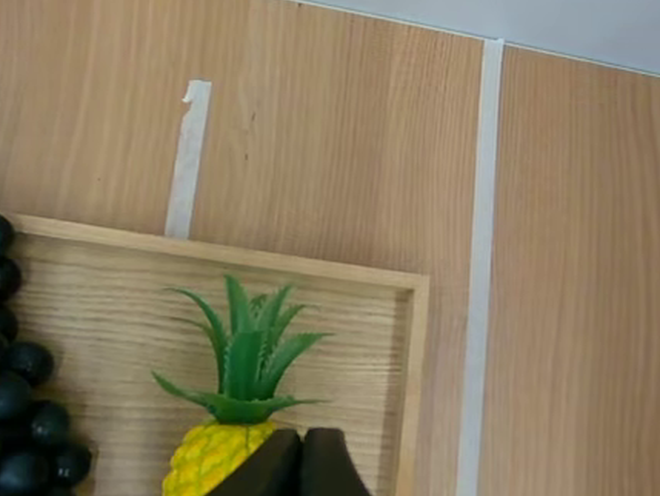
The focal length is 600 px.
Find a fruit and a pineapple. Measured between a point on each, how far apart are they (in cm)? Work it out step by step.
Fruit: at (30, 359), depth ≈ 26.1 cm
Pineapple: at (253, 353), depth ≈ 23.8 cm
Gap in the image plane ≈ 10.3 cm
Depth gap = 26.1 - 23.8 = 2.3 cm
Straight-line distance = sqrt(gap in the image plane^2 + depth gap^2) = sqrt(10.3^2 + 2.3^2) = 10.6 cm
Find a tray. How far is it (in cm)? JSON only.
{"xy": [96, 299], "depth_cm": 29.0}
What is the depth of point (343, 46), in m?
0.34
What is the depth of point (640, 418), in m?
0.34
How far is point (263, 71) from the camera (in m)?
0.33
